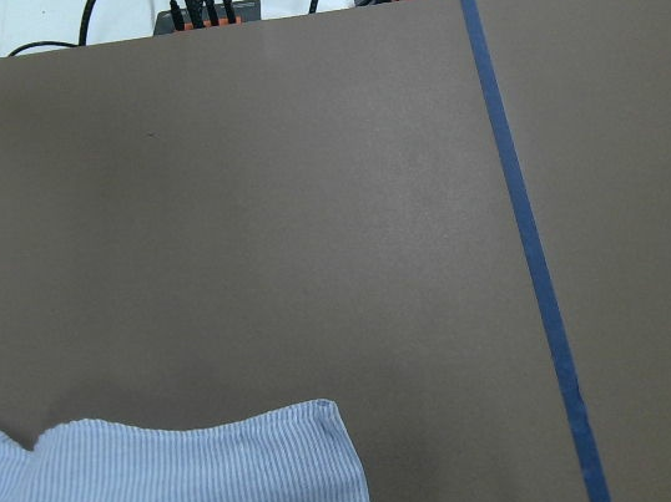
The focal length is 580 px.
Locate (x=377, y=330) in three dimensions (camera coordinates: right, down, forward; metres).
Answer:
(0.022, 0.043, 0.308)

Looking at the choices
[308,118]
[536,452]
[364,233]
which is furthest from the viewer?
[308,118]

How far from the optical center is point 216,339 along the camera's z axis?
31.0 cm

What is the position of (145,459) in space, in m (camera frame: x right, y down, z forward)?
(-0.095, 0.104, 0.286)

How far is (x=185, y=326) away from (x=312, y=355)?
0.07 meters

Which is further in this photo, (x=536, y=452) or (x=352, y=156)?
(x=352, y=156)

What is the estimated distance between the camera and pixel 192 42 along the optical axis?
0.39 meters

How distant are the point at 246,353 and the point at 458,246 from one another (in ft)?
0.43

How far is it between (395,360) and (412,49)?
205 millimetres

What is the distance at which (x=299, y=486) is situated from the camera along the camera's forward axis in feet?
0.90

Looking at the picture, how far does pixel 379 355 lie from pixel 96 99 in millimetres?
246

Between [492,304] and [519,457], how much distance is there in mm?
78

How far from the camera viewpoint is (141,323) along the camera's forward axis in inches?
12.38

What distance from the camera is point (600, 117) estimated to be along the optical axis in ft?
1.16

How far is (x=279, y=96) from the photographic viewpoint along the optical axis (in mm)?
368

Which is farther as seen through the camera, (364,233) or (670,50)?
(670,50)

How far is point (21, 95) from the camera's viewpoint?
1.232ft

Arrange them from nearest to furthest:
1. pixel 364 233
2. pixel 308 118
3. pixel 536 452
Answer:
1. pixel 536 452
2. pixel 364 233
3. pixel 308 118

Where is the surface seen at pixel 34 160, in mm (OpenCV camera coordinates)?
(-189, -57, 357)

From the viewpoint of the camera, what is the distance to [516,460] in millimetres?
282

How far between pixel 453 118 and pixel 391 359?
0.15 m

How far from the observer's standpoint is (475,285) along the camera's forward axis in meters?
0.32
